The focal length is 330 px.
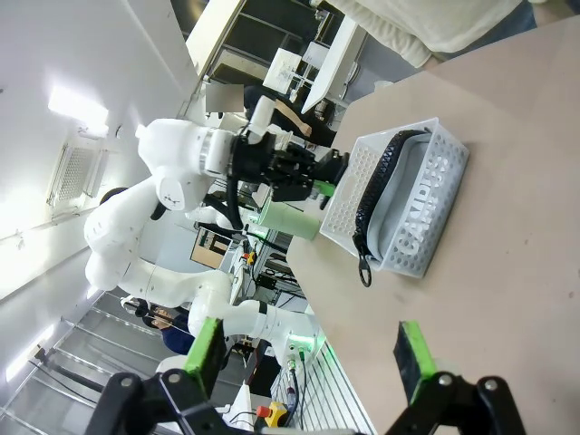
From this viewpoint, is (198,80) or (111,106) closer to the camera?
(111,106)

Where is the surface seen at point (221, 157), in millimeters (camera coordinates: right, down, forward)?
(-109, -105, 502)

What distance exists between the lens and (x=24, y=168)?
77.47 inches

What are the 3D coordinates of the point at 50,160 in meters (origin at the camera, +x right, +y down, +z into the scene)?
(-2.115, -0.555, 2.298)

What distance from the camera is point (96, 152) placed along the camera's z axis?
3.10 m

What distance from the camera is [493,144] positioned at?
0.35 metres

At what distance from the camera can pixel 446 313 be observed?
345mm

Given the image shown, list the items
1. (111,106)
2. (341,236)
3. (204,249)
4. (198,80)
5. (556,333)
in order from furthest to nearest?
1. (198,80)
2. (204,249)
3. (111,106)
4. (341,236)
5. (556,333)

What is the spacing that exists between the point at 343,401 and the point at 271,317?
1.400ft

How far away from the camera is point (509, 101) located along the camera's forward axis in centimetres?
32.9

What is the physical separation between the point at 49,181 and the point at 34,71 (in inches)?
44.60

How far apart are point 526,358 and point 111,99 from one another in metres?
3.71

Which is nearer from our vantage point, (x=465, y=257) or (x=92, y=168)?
(x=465, y=257)

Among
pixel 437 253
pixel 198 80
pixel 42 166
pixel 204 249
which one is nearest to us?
pixel 437 253

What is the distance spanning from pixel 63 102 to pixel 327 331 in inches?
108.13

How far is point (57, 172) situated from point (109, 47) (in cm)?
125.6

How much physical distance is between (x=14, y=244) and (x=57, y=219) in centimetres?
69.0

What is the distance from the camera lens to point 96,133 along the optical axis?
2.91 meters

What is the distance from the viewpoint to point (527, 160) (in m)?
0.29

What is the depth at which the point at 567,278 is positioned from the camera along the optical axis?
0.676 ft

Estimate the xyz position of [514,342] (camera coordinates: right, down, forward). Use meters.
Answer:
(0.207, 0.110, 0.240)

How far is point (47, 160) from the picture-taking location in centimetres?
226.0

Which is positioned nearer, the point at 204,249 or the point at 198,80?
the point at 204,249
